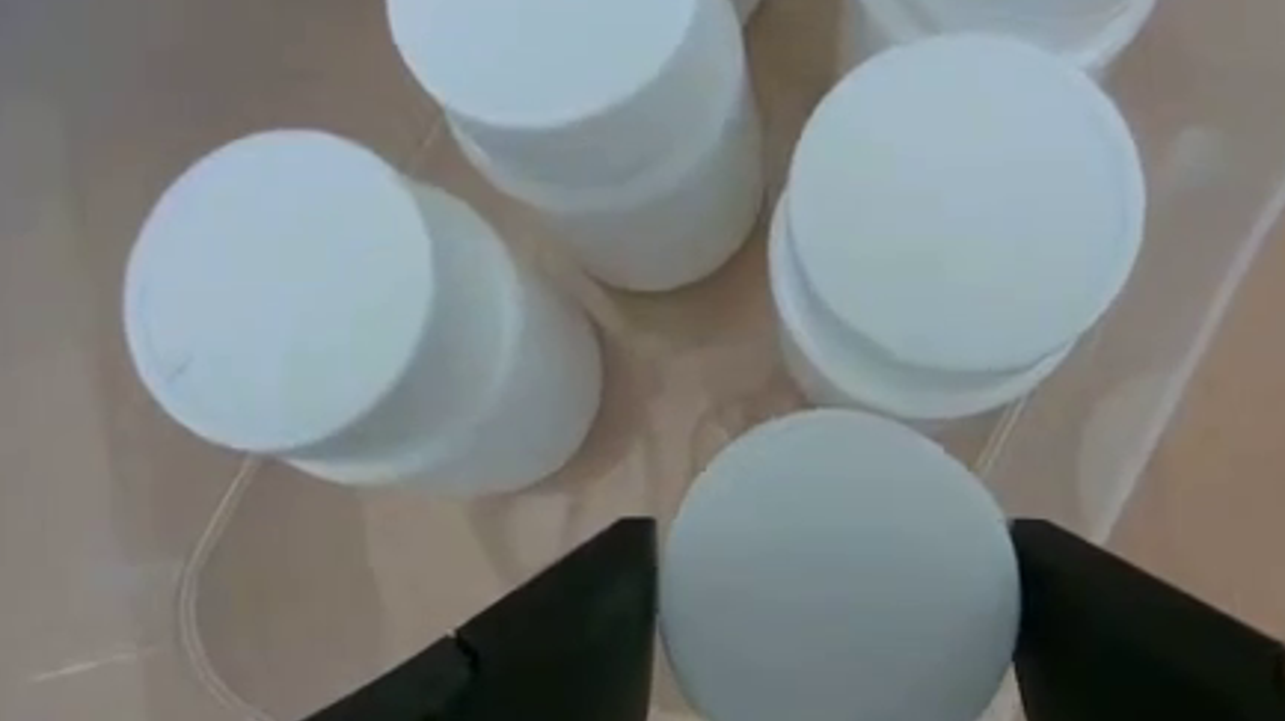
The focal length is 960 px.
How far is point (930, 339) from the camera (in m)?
0.096
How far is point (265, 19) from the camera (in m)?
0.187
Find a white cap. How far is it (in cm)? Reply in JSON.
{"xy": [280, 268], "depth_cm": 10.4}
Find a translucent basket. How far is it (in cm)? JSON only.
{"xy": [48, 577], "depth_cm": 17.7}
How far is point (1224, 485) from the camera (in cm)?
16.0
